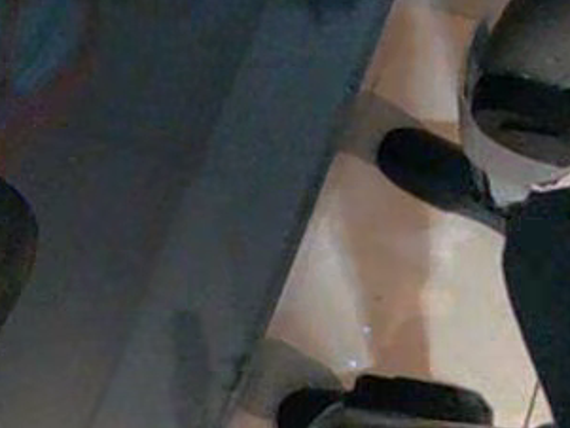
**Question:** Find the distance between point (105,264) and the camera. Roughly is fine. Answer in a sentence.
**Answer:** Relative to the camera, point (105,264) sits at a depth of 25 centimetres.

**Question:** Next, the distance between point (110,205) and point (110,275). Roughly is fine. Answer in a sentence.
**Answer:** In the real scene, point (110,205) and point (110,275) are separated by 2 centimetres, point to point.

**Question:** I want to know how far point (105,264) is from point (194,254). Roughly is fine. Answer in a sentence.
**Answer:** Going straight from point (105,264) to point (194,254) covers 3 centimetres.

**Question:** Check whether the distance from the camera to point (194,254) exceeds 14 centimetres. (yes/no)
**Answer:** yes

